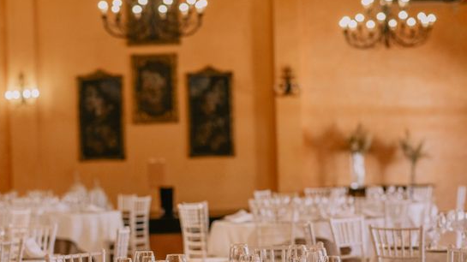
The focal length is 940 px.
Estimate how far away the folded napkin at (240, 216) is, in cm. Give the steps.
Endpoints: (224, 218), (252, 215)
Actual span ≈ 31.1 cm
Span in the image = sqrt((252 - 224)^2 + (218 - 215)^2) = 28 px
Distance from the camera = focal length * actual span / span in the image = 940 * 31.1 / 28 = 1044.1 cm
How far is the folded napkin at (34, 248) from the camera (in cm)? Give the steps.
Endpoints: (22, 254), (46, 254)
Actual span ≈ 16.9 cm
Span in the image = 46 - 22 = 24 px
Distance from the camera = focal length * actual span / span in the image = 940 * 16.9 / 24 = 661.9 cm
